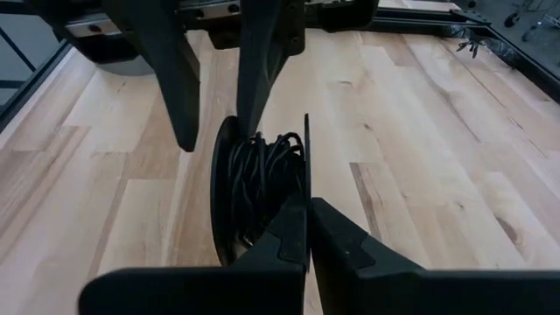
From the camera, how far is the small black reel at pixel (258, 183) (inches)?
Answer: Depth: 4.7 inches.
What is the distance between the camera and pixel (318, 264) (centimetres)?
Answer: 8.6 centimetres from the camera.
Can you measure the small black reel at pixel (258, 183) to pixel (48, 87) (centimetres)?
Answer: Around 36.8 centimetres, point to point.
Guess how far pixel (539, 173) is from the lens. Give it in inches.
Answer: Depth: 12.6 inches.
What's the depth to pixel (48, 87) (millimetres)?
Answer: It's 343 millimetres away.
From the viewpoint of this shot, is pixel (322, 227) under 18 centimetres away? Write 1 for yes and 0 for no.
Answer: 1
